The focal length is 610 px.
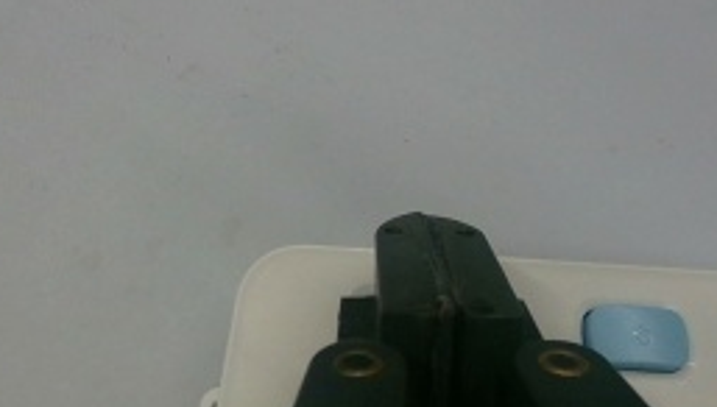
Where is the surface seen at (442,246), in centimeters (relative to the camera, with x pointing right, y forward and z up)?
(1.3, 9.2, -0.7)

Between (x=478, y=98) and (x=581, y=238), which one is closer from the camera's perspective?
(x=581, y=238)

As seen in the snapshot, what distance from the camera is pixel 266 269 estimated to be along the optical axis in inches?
4.60

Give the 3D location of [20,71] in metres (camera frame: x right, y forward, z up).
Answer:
(-0.100, 0.182, 0.039)

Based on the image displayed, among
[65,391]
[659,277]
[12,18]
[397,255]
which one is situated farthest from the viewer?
[12,18]

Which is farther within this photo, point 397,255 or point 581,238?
point 581,238

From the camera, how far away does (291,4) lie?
0.197 m

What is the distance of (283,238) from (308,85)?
5.1 cm

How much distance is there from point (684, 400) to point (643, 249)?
0.183 feet

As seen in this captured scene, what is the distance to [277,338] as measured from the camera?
109mm

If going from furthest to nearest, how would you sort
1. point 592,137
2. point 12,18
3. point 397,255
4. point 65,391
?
point 12,18
point 592,137
point 65,391
point 397,255

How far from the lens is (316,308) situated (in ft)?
0.367

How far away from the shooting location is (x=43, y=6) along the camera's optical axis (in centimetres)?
19.6

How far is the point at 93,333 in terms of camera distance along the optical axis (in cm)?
14.0

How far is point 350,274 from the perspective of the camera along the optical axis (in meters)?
0.116

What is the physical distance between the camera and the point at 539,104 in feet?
0.574

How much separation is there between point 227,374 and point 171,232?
5.8 cm

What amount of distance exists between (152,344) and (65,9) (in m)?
0.118

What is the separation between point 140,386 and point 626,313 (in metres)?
0.102

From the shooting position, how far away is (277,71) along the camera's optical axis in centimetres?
18.2

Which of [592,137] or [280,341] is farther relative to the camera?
[592,137]

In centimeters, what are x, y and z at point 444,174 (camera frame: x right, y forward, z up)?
(2.3, 16.3, 0.8)

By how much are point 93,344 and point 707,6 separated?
0.206 m
